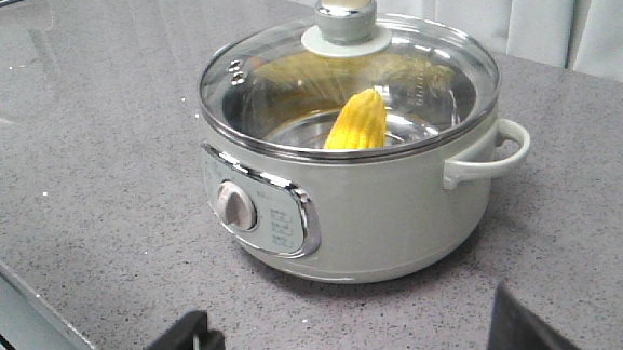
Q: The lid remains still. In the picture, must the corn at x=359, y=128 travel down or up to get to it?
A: up
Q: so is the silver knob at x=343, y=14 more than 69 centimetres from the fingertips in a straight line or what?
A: no
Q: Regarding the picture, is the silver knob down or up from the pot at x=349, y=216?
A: up
